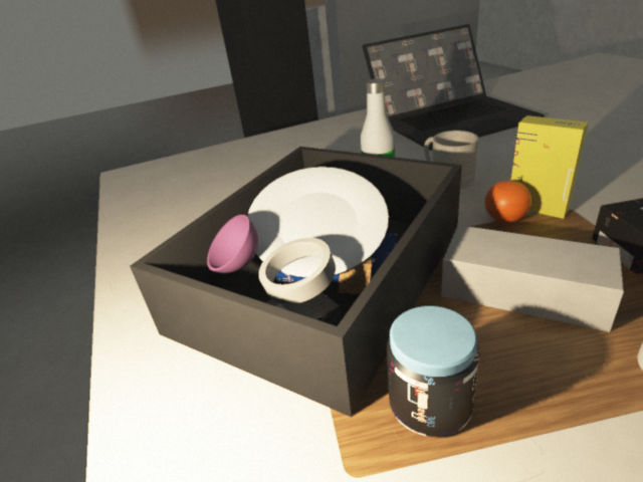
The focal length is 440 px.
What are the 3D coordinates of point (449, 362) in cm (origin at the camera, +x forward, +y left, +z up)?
(39.4, -11.4, -10.7)

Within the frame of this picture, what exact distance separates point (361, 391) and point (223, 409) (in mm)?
158

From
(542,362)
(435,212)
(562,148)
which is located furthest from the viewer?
(562,148)

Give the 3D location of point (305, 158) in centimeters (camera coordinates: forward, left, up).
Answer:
(82.3, 2.9, 15.4)

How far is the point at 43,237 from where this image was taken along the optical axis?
2311 millimetres

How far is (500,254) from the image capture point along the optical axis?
0.58 m

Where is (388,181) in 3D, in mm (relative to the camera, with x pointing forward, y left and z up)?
(759, -114, 102)

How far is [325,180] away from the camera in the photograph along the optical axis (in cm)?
67.9

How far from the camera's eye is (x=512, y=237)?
60.8 centimetres

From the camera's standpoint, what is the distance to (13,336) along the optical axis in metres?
1.68

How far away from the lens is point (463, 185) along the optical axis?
2.853 ft

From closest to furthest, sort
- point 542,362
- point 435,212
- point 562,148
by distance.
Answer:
1. point 542,362
2. point 435,212
3. point 562,148

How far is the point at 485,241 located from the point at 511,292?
0.261 ft

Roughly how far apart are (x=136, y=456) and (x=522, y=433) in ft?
1.31

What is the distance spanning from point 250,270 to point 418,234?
0.950 ft

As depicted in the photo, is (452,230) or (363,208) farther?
(452,230)

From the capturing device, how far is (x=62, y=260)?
82.59 inches

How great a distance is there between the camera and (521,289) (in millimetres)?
557

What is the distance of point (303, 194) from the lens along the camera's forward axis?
0.67 m

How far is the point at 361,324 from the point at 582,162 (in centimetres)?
72.5

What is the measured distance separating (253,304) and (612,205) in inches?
21.59

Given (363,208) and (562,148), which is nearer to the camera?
(363,208)

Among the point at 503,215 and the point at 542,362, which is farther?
the point at 503,215
